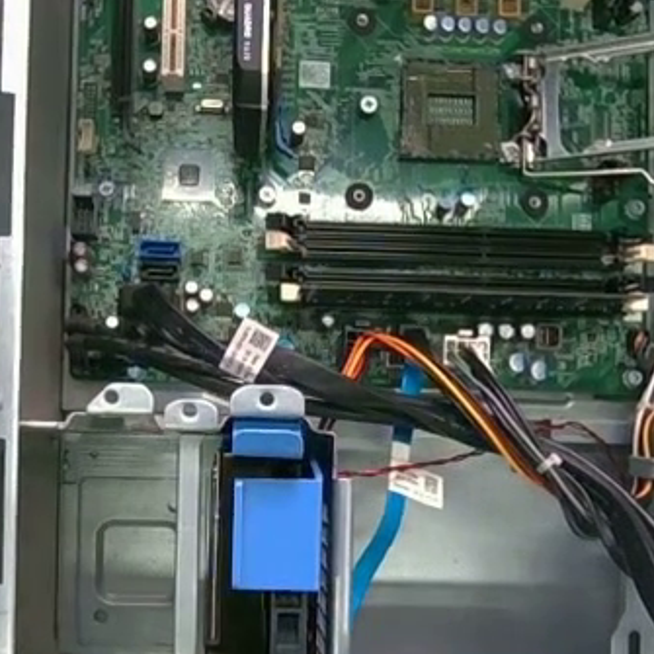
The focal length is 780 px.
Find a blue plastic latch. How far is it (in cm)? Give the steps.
Location: (280, 510)
Opposite edges: (276, 590), (279, 478)
Apparent size = √((279 − 276)² + (590 − 478)²) = 112 px
Real size ≈ 2.6 cm
Distance = focal length × real size ÷ apparent size = 780 × 2.6 ÷ 112 = 18.1 cm
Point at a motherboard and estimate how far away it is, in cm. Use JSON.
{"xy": [301, 149], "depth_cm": 32.7}
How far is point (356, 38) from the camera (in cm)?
32.8
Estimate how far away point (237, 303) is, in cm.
32.4
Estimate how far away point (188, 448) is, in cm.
18.5
